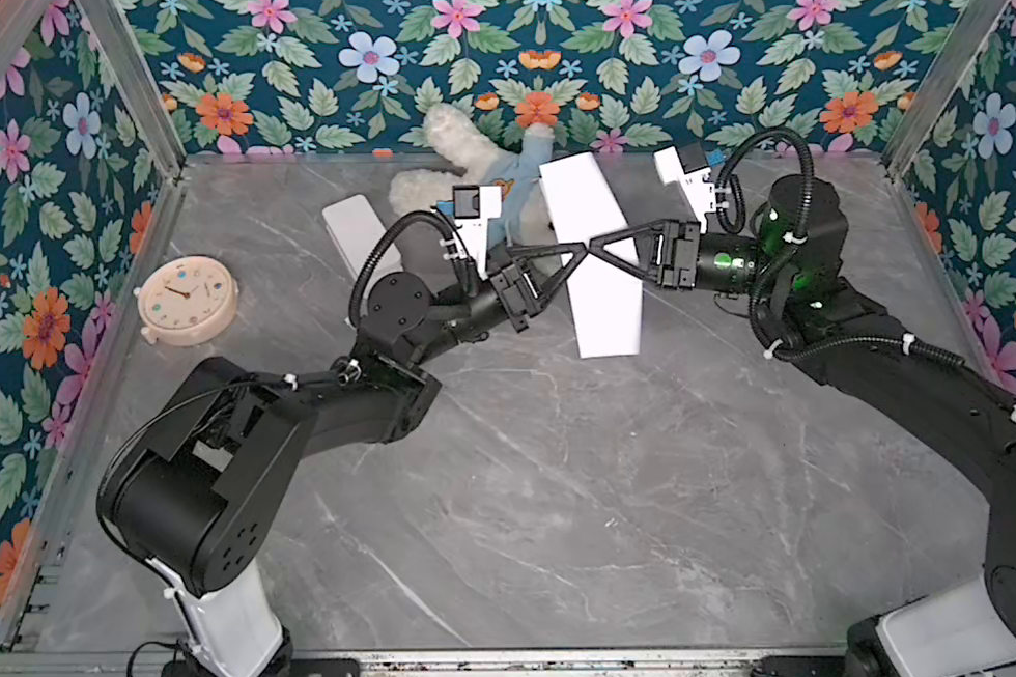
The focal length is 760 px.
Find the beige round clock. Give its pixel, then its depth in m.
(184, 300), 1.023 m
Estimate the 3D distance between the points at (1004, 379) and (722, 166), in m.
0.613
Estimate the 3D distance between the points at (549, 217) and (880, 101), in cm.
70.3
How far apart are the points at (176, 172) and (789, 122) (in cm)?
99.5
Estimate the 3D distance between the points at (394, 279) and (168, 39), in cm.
63.6
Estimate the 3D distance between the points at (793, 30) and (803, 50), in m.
0.043
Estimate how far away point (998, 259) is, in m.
1.039
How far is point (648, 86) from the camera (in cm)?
115.8
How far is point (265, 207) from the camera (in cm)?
117.7
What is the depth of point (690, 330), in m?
1.028
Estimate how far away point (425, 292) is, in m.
0.667
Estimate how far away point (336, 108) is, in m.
1.183
